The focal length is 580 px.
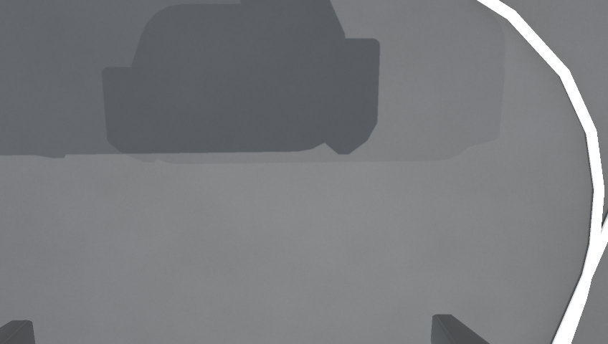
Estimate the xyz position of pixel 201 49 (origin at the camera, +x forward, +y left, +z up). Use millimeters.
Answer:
(197, 35, 41)

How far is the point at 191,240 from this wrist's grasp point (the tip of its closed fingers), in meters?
0.094

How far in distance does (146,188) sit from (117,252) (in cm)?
2.7

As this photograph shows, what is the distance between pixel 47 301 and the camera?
0.217 meters

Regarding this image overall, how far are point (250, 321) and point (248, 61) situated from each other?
0.323ft

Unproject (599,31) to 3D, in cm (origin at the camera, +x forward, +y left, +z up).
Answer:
(20.4, -10.3, 4.9)

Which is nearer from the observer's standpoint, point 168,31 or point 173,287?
point 168,31

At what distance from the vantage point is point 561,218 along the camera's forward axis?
0.221 m

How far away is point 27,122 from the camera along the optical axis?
0.200m

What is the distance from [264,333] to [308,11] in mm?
122

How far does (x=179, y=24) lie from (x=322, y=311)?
11.8 centimetres

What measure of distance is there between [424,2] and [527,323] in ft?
0.432

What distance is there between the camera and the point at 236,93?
0.202 m

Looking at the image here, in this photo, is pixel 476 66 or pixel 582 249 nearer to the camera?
pixel 476 66

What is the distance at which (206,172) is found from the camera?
0.683ft

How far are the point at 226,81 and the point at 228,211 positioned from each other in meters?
0.047

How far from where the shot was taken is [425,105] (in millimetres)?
207

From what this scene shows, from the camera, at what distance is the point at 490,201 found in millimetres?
217

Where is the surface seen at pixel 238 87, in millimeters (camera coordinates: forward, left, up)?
(201, 23, 29)

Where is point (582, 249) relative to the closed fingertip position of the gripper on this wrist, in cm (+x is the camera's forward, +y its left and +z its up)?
(10.0, -12.2, 0.4)

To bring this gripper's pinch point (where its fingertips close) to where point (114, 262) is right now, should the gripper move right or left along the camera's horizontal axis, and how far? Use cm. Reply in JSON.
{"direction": "left", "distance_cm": 5.5}

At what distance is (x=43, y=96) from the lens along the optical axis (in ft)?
0.649

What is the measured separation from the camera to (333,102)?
204mm
